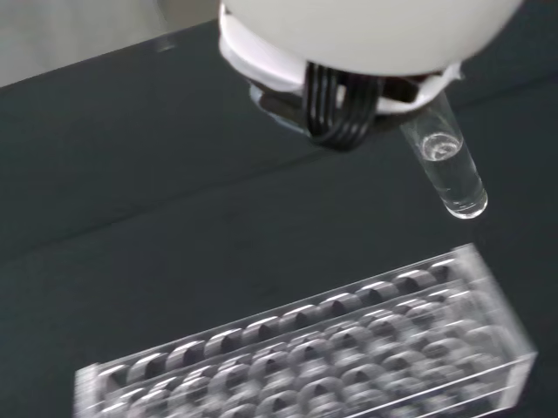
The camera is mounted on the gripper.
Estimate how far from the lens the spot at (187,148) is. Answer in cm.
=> It's about 56.9cm away.
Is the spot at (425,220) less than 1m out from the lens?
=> yes
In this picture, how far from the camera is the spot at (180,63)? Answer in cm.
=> Its depth is about 68.5cm.
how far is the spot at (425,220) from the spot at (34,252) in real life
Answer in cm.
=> About 35.8cm apart.
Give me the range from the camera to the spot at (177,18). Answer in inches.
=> The depth is 42.4in.
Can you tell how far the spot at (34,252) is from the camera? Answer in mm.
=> Maybe 504mm.
